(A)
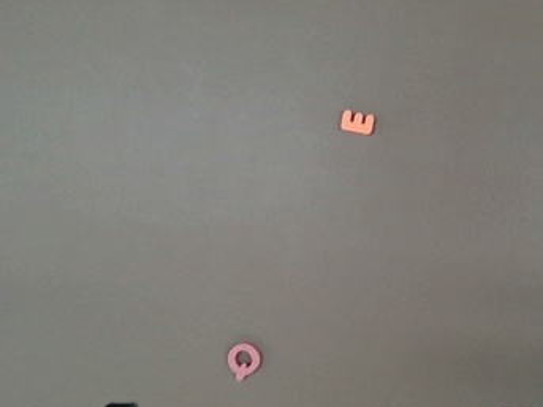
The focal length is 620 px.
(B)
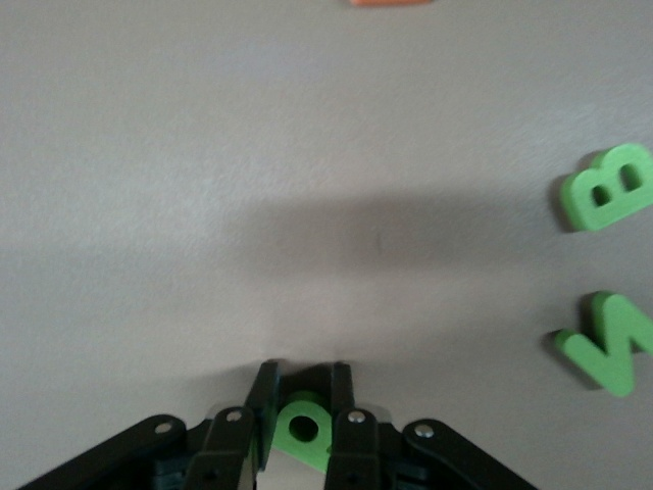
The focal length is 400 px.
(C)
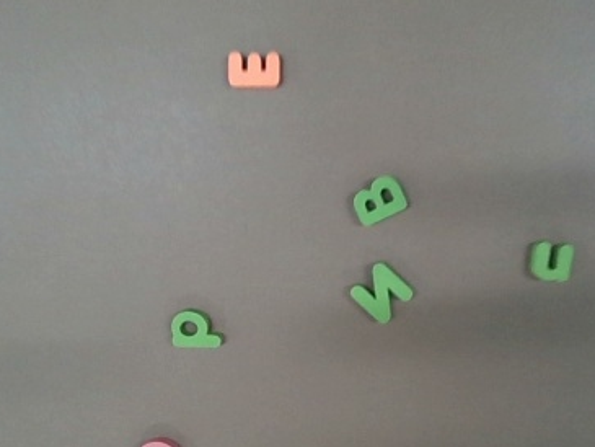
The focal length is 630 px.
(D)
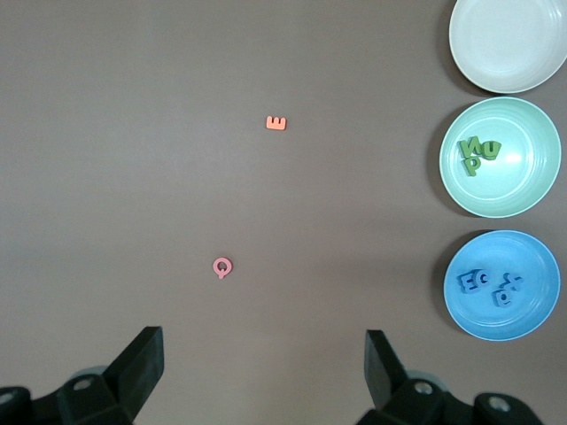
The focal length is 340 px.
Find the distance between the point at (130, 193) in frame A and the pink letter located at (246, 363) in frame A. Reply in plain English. The real-world distance between the point at (130, 193) in frame A and the pink letter located at (246, 363) in frame A is approximately 0.215m.
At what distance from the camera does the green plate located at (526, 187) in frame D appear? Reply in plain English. The depth of the green plate located at (526, 187) in frame D is 0.581m.
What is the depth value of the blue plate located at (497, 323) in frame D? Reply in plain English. The camera is separated from the blue plate located at (497, 323) in frame D by 0.612m.
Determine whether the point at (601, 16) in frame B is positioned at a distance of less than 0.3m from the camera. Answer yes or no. yes
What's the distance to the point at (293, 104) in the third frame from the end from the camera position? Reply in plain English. The camera's distance to the point at (293, 104) in the third frame from the end comes out to 0.150m.
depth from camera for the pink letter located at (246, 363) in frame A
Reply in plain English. Looking through the camera, the pink letter located at (246, 363) in frame A is about 0.646m away.
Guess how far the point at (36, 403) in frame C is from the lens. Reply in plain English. The camera depth at the point at (36, 403) in frame C is 0.432m.
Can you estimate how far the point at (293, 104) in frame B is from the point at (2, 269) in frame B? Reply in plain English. The direct distance between the point at (2, 269) in frame B and the point at (293, 104) in frame B works out to 0.134m.
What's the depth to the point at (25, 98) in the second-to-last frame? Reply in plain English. From where the picture was taken, the point at (25, 98) in the second-to-last frame is about 0.411m away.
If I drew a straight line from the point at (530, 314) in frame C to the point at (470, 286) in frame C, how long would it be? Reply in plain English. The direct distance between the point at (530, 314) in frame C and the point at (470, 286) in frame C works out to 0.044m.
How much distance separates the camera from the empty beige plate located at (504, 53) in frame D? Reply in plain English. Measured from the camera, the empty beige plate located at (504, 53) in frame D is 0.566m away.
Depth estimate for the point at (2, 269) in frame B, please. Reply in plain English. The camera is separated from the point at (2, 269) in frame B by 0.158m.
